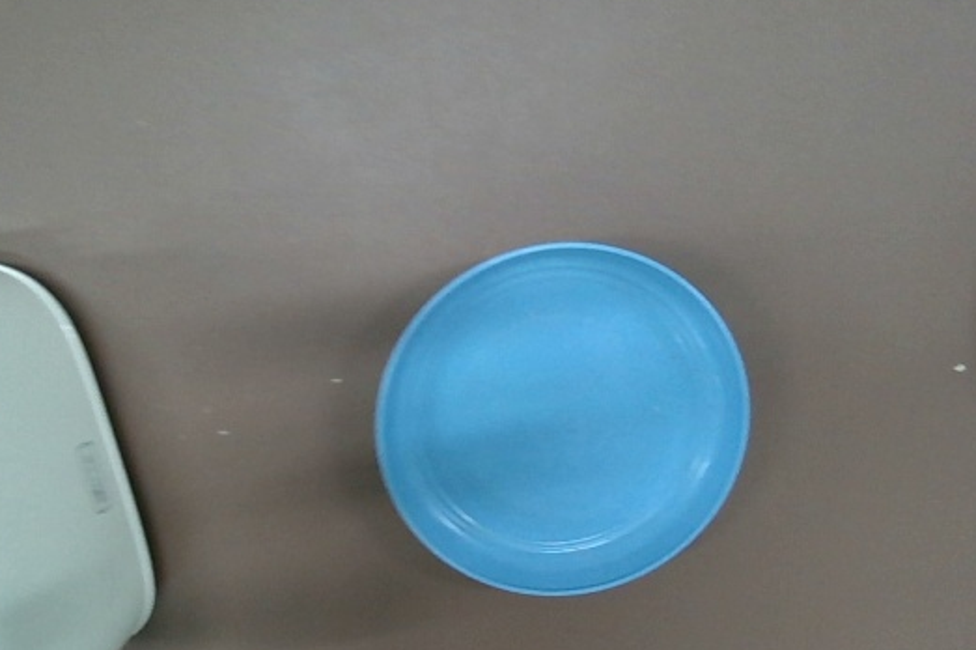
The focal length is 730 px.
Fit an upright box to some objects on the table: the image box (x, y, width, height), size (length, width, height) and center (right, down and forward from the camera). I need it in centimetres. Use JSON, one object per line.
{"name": "blue plate", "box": [375, 243, 375, 353], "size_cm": [19.3, 19.2, 2.1], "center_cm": [4.0, 5.5, 39.7]}

